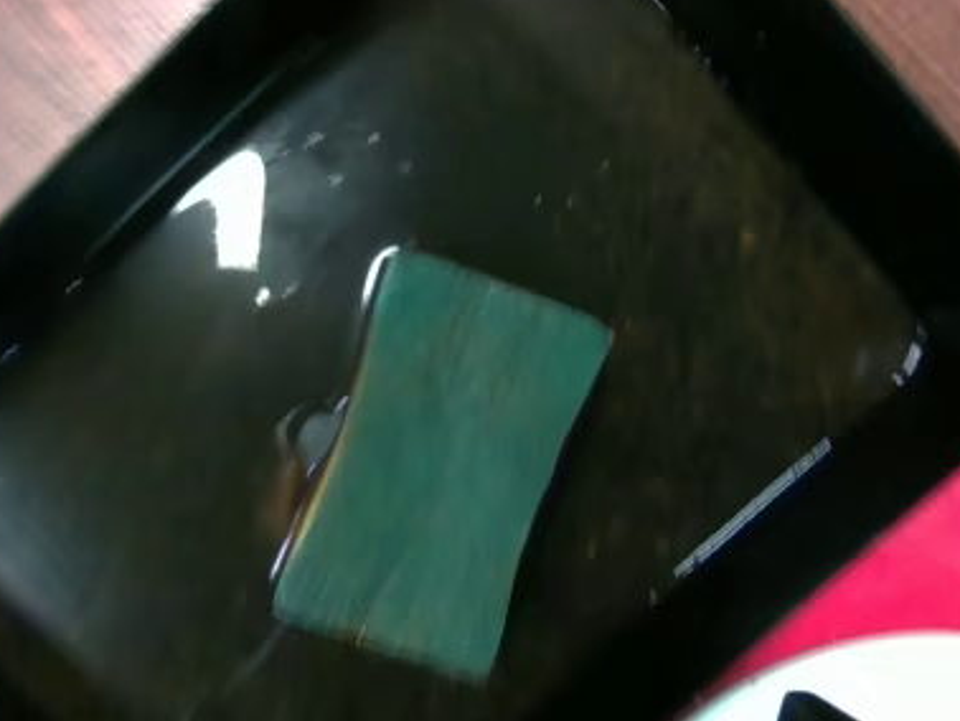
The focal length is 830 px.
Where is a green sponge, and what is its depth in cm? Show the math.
Location: (478, 366)
Endpoints: (375, 648), (505, 284)
Span in the image = √((505 − 375)² + (648 − 284)²) = 387 px
Real span ≈ 9.4 cm
Depth = focal length × real span ÷ span in the image = 830 × 9.4 ÷ 387 = 20.2 cm
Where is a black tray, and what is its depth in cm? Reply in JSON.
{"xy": [801, 272], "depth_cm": 22.0}
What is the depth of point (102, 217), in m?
0.21
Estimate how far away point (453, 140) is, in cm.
21.8
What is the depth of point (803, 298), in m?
0.22
